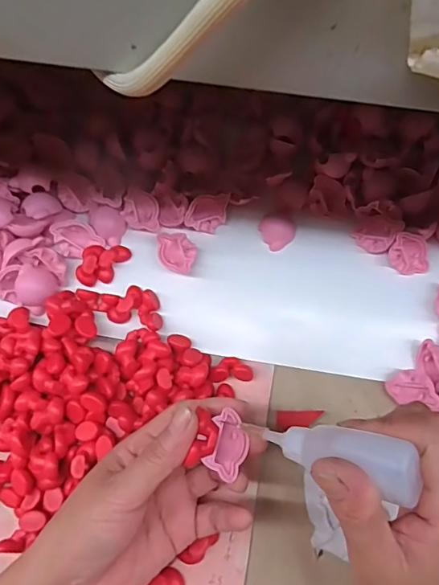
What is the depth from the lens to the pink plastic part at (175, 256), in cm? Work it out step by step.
Edge pixels: (177, 233), (177, 273)
Physical size across the view ≈ 3.1 cm
Size in the image = 273 − 233 = 40 px
Focal length ≈ 470 px
Distance = focal length × physical size / size in the image = 470 × 3.1 / 40 = 36.4 cm
